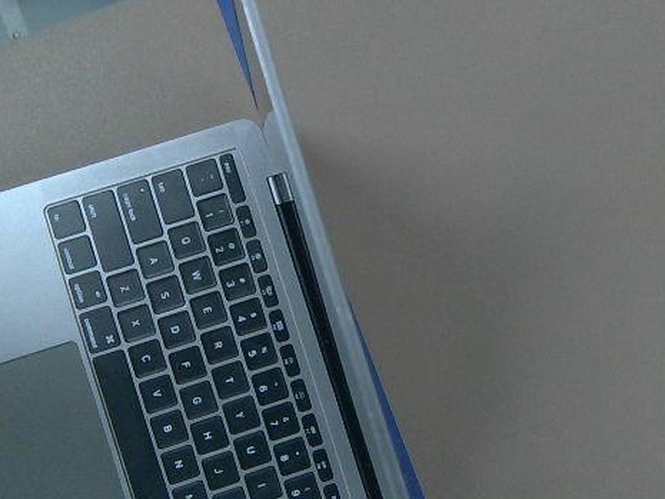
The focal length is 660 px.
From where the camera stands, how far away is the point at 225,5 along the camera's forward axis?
369 millimetres

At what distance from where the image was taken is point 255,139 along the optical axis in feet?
1.151

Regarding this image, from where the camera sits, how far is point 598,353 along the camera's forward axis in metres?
0.371

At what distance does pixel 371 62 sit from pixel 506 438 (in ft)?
0.738

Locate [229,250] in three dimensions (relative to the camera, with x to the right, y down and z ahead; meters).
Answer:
(-0.053, 0.001, 0.342)

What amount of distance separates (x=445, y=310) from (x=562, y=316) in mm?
67

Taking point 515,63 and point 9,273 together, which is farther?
point 515,63

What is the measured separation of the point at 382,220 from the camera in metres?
0.372

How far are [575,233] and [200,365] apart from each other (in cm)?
21.8

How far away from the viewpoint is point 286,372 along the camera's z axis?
1.122 ft

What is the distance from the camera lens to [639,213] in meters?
0.373

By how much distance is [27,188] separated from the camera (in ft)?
1.132

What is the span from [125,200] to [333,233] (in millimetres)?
111

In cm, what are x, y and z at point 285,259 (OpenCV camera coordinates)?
(-2.4, 0.5, 34.5)

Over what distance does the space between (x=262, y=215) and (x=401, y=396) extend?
0.127m

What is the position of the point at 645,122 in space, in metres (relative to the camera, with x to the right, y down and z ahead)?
(0.179, -0.073, 0.375)

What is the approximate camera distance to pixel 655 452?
0.371 metres

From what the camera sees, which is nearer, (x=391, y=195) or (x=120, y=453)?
(x=120, y=453)

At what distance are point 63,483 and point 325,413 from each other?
13.5cm

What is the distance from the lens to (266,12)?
373 mm
